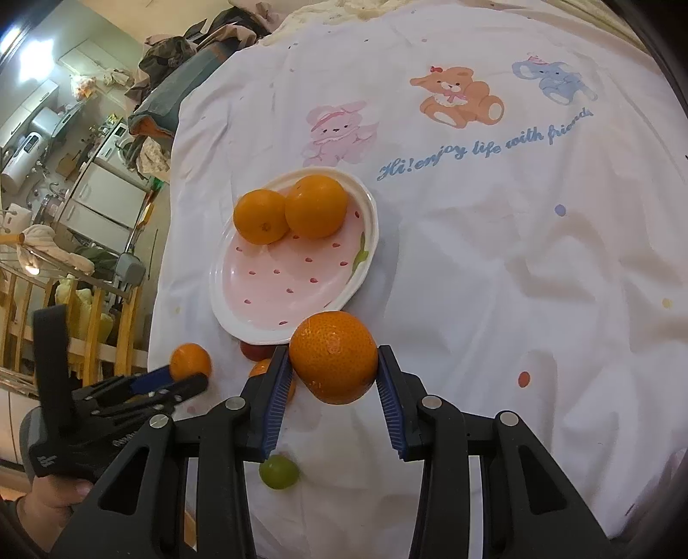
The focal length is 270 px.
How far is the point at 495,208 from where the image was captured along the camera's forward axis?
18.4 cm

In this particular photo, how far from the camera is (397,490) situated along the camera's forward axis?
0.133 m

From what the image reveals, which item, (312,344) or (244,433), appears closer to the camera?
(244,433)

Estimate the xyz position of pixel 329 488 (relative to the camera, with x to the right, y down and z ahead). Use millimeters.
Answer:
(-3, 152, 158)

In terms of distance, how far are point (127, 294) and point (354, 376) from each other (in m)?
1.619

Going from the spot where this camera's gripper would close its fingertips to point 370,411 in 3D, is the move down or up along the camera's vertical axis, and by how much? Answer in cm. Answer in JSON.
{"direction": "down", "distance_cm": 5.3}

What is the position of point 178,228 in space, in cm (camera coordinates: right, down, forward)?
(-23.5, -8.8, 34.6)

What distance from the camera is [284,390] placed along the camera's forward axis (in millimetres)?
99

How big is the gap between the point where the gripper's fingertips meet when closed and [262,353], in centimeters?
12.8

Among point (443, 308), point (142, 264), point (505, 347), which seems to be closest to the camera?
point (505, 347)

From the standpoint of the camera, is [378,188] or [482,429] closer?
[482,429]

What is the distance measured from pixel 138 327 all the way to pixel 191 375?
1.666 m

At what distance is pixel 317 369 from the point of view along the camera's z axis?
10.3 cm

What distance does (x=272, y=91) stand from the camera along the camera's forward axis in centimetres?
41.9

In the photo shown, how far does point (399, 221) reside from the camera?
0.723ft

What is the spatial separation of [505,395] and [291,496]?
0.183 metres

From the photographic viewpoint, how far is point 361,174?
10.30 inches

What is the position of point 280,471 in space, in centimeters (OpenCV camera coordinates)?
(-4.2, 14.4, 16.7)

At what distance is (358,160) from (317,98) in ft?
0.634

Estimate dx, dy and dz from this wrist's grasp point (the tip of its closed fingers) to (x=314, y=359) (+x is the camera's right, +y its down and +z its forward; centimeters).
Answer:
(-0.9, -0.7, -2.6)

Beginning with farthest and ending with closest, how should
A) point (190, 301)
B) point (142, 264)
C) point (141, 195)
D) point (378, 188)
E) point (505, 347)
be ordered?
point (141, 195) > point (142, 264) > point (190, 301) > point (378, 188) > point (505, 347)

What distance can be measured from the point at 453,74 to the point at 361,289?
318mm

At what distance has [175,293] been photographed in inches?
11.82

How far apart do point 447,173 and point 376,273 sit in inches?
4.52

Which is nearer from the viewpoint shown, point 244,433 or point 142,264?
point 244,433

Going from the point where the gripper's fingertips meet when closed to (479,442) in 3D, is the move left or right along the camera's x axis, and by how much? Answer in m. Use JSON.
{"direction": "right", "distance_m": 0.043}

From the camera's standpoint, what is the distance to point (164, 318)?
297 mm
